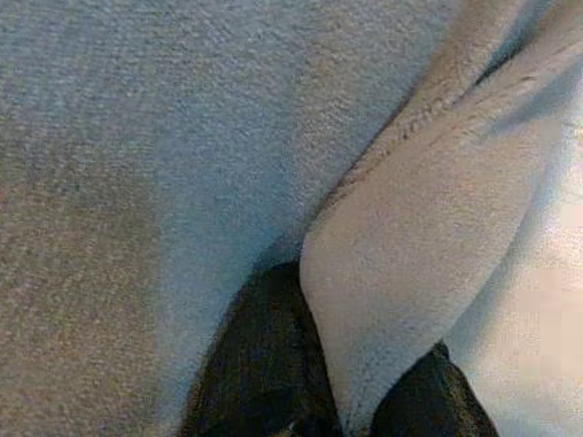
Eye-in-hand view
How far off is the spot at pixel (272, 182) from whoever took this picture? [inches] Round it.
The range from the camera to the spot at pixel (272, 182) is 3 in.
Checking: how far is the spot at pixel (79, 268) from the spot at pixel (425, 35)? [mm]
The estimated distance from the spot at pixel (425, 35) to the spot at pixel (79, 268) is 53 mm.
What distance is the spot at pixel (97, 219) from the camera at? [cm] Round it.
The distance between the lens and the spot at pixel (97, 219) is 6 cm.
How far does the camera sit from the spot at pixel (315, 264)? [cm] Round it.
The camera is separated from the spot at pixel (315, 264) by 8 cm.
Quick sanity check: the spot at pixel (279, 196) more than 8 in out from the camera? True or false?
false
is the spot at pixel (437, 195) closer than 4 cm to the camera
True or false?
false
